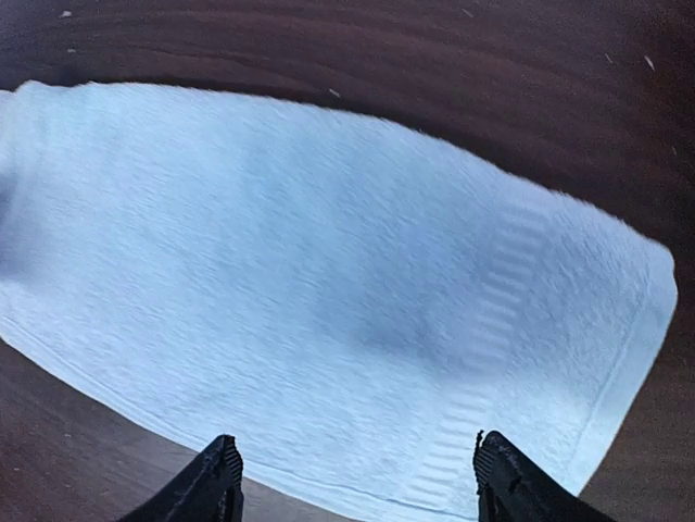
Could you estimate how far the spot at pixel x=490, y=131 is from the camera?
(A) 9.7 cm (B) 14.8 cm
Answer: B
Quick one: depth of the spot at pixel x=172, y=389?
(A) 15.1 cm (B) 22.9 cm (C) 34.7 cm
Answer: A
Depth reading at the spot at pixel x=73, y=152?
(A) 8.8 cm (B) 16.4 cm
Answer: B
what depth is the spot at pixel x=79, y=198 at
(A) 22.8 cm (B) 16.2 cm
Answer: B
